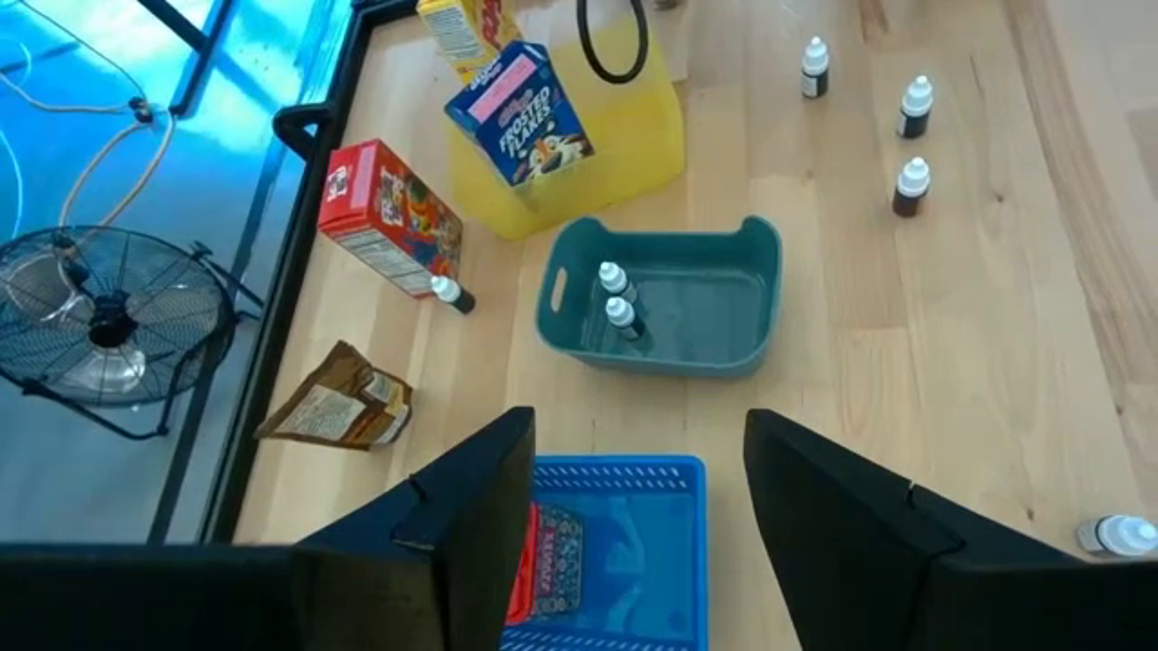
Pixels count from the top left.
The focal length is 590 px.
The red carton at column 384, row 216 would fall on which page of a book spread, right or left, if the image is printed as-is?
left

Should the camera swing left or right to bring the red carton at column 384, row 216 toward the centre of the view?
left

